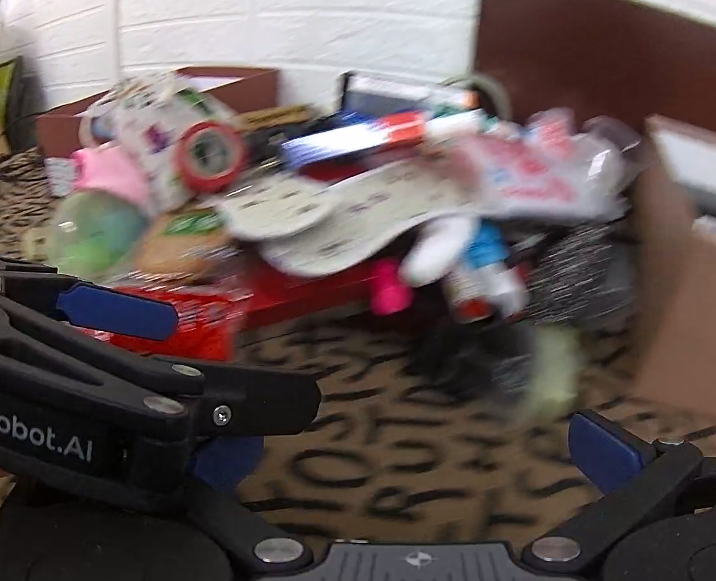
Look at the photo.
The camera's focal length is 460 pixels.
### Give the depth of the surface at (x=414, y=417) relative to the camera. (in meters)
About 0.258m from the camera.

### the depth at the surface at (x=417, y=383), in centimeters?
Maybe 28.0cm.

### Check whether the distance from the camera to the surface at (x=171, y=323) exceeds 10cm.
Yes

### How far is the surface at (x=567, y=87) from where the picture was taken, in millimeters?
444mm, roughly.

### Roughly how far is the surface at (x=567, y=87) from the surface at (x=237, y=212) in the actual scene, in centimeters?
Close to 38.6cm.

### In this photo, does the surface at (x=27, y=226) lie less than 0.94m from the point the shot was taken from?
Yes

